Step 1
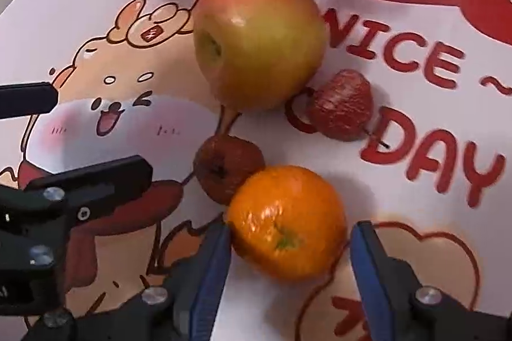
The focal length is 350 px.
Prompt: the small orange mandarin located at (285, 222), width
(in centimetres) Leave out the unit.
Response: 4.4

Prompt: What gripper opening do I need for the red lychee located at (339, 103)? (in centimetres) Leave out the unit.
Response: 2.8

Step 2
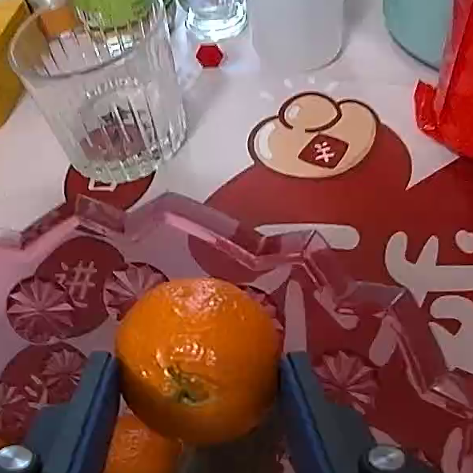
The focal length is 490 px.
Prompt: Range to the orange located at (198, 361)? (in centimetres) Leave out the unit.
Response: 10.9

